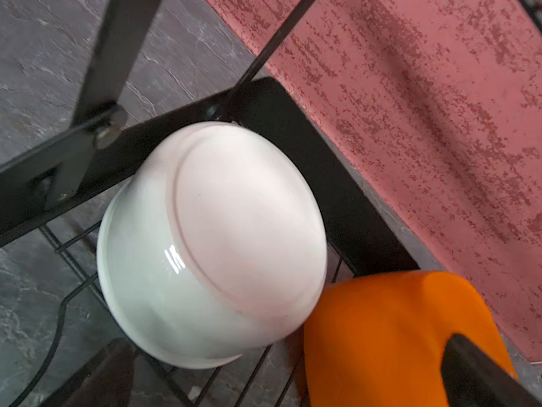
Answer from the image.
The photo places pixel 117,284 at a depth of 5.5in.
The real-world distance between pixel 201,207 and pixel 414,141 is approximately 12.6in.
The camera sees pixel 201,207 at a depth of 5.3in.
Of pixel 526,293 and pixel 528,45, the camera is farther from pixel 526,293.
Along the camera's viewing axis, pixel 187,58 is 11.3in out.
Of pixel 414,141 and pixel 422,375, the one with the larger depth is pixel 414,141.
